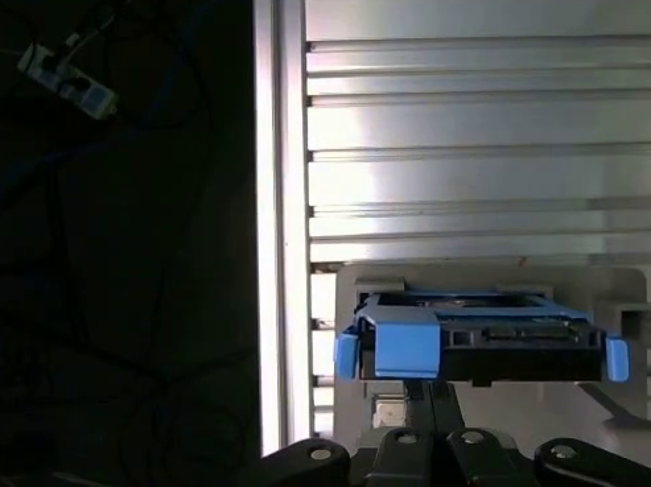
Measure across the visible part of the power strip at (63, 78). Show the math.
Actual size: about 24.2 cm
Edge pixels: (23, 53), (113, 111)
Size in pixels = sqrt((113 - 23)^2 + (111 - 53)^2) = 107 px
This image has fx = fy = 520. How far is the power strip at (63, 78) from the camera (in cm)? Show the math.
Distance from the camera = focal length * actual size / size in pixels = 520 * 24.2 / 107 = 117.6 cm
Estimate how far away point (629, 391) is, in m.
0.36
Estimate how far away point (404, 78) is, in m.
0.38
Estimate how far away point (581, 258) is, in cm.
37.2
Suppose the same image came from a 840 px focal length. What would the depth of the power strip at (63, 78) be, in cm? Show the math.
Distance from the camera = focal length * actual size / size in pixels = 840 * 24.2 / 107 = 190.0 cm
